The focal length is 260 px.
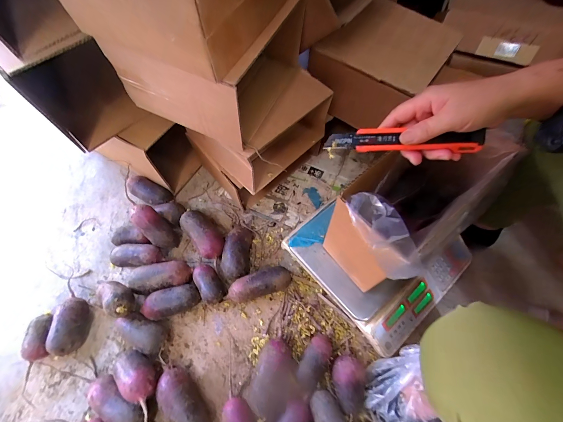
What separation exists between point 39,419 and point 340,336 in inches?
25.15

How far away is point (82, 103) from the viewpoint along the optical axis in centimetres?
65.0

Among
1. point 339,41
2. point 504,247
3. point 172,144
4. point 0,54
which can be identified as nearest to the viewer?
point 0,54

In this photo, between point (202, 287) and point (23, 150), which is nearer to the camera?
point (202, 287)

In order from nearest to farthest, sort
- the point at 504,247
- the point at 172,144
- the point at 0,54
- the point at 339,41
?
the point at 0,54
the point at 339,41
the point at 504,247
the point at 172,144

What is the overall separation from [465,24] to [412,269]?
681 millimetres

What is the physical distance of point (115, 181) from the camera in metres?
0.787

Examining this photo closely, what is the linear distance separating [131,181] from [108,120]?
16.7 cm

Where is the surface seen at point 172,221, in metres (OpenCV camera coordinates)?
(-0.283, 0.027, 0.679)

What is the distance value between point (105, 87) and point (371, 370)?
2.950 feet

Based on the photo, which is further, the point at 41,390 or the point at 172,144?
the point at 172,144

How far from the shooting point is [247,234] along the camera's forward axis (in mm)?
657

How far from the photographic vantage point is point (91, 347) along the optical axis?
1.951 ft

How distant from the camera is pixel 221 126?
0.448 meters

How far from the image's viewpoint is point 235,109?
399mm

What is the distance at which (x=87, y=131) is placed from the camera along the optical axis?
2.001 ft

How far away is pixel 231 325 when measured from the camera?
589 millimetres

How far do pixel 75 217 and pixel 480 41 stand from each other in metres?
1.194

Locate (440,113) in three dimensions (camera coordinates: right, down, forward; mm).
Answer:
(173, -106, 283)

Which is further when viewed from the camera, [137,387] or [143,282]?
[143,282]

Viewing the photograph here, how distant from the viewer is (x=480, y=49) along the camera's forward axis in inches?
27.16

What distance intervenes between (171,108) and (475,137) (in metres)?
0.468

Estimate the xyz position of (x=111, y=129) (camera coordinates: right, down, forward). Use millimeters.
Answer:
(-395, -189, 608)
